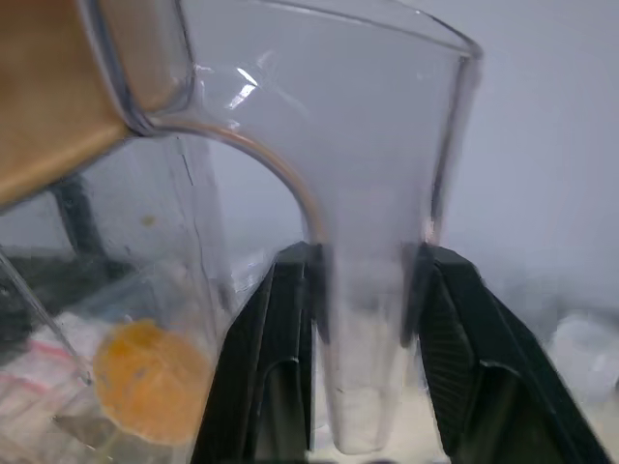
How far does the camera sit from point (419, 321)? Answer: 8.9 cm
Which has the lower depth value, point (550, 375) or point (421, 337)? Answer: point (550, 375)
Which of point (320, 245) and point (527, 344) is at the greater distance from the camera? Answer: point (320, 245)
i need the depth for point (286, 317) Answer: 6.7 cm
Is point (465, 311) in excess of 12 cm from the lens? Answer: no
